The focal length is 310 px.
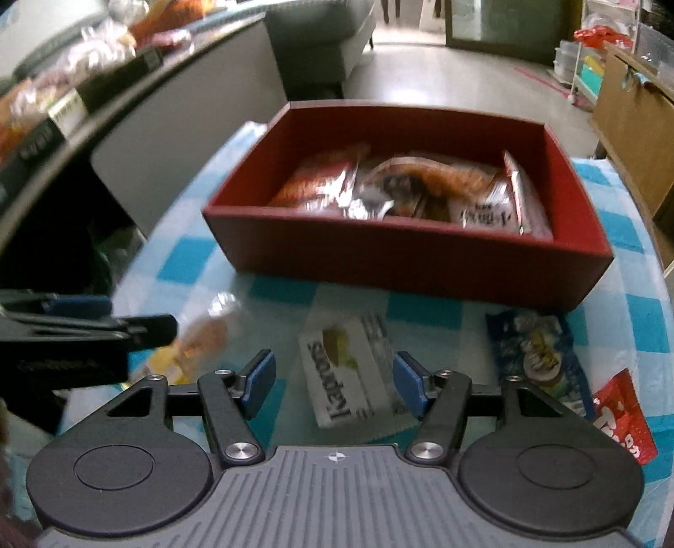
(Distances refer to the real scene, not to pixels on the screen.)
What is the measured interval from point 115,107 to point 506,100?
1.200 m

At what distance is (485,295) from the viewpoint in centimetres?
20.5

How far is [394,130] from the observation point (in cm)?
29.6

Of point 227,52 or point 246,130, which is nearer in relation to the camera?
point 246,130

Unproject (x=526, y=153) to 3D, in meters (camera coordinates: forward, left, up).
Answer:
(0.265, -0.199, 0.139)

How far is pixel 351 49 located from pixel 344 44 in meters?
0.101

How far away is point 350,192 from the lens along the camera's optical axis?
0.256 m

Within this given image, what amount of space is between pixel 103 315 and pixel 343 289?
0.595 ft

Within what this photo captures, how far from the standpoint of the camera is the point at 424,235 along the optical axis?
0.173 m

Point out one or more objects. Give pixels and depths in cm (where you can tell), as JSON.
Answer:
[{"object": "dark blue snack bag", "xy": [535, 358], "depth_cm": 17.1}, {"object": "red packet", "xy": [624, 417]}, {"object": "red box", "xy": [405, 261], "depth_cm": 19.7}, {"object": "white cracker packet", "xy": [350, 371]}]

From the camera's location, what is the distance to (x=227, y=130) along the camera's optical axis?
554 mm

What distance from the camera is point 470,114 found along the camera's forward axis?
259 mm

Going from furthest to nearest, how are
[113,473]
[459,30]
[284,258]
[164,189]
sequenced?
[459,30] → [164,189] → [284,258] → [113,473]

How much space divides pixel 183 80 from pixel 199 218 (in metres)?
0.299

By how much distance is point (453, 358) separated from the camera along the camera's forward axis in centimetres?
19.7

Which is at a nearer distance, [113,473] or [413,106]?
[113,473]

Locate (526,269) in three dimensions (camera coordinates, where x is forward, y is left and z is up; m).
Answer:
(0.172, -0.119, 0.010)

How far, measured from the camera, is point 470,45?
49.34 inches
